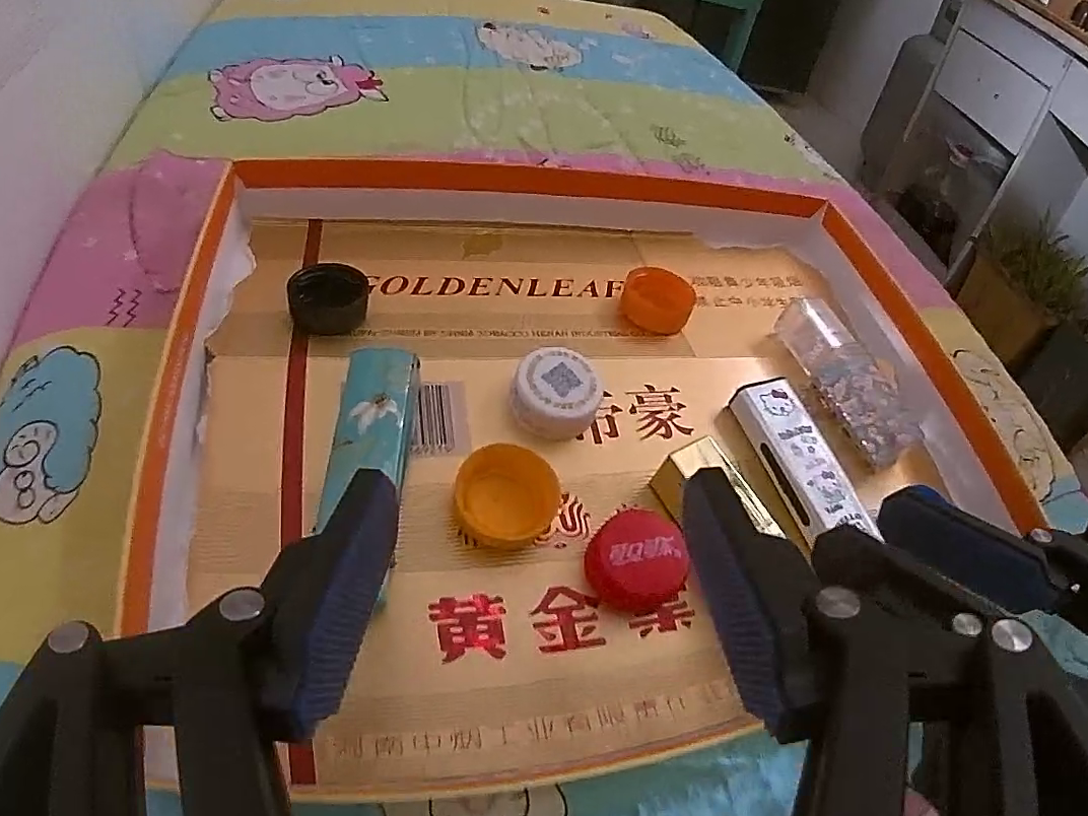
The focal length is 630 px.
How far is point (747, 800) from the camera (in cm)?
12.6
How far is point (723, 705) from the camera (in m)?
0.147
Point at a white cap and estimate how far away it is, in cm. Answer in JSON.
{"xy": [554, 390], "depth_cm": 19.9}
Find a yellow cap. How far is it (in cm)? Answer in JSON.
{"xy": [506, 491], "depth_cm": 17.6}
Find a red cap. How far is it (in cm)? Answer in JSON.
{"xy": [638, 560], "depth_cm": 16.4}
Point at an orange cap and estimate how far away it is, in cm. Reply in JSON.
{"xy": [656, 298], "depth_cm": 25.0}
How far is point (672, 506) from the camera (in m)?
0.188
